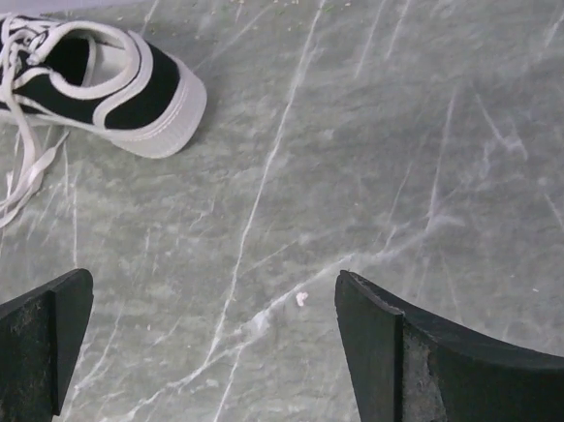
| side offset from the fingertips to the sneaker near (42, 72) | 12.5 centimeters to the left. |
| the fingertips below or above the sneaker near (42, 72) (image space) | Below. |
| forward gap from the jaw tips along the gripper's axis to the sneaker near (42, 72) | 18.9 centimeters. |
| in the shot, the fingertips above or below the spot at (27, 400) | Above. |
